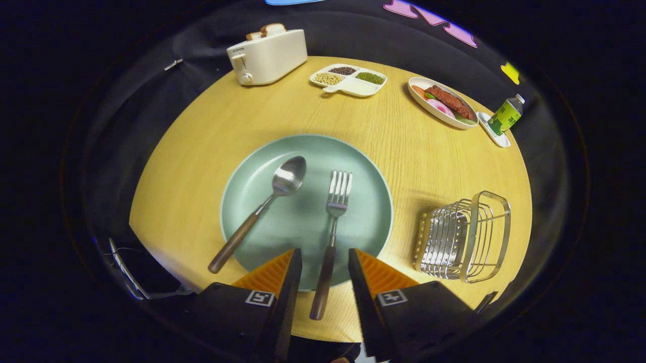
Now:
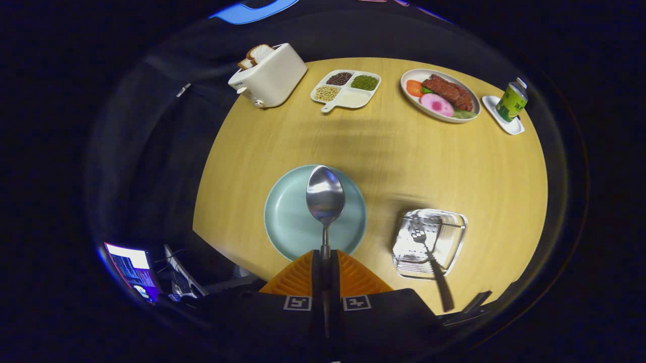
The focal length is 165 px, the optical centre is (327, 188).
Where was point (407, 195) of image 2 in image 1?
[425, 194]
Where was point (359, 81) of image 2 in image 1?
[364, 76]
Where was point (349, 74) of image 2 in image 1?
[353, 69]
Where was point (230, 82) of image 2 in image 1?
[229, 49]
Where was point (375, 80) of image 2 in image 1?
[381, 79]
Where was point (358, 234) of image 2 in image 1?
[374, 242]
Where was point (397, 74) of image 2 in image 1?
[402, 78]
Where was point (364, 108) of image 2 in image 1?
[370, 99]
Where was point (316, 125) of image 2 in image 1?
[312, 106]
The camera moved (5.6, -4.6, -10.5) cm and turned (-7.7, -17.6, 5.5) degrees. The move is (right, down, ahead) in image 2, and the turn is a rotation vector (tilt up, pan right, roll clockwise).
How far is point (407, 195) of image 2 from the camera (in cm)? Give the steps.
Match in image 1: (425, 194)
Lens distortion: too large to triangulate
Depth: about 25.5 cm
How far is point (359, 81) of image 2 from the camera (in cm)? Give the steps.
Match in image 1: (364, 76)
Lens distortion: too large to triangulate
Depth: about 32.5 cm
